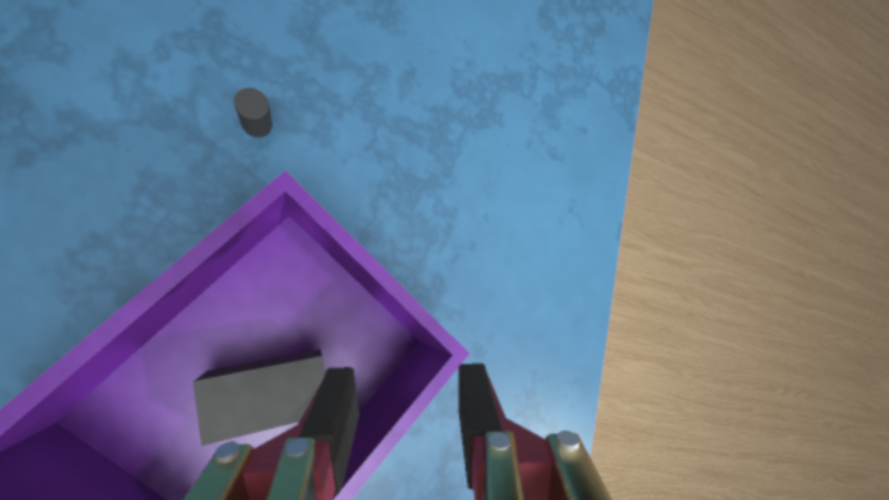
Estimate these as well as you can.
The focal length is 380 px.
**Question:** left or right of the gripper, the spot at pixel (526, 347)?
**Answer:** right

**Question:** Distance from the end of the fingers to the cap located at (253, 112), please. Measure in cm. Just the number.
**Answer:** 15.8

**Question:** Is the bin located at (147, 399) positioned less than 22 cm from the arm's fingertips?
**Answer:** Yes

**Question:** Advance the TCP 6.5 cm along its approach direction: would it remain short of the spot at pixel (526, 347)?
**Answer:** Yes

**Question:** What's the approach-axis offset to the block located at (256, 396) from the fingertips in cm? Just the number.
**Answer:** 5.0

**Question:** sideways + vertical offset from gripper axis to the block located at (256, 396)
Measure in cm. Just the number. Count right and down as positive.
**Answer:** (-7.3, 4.0)

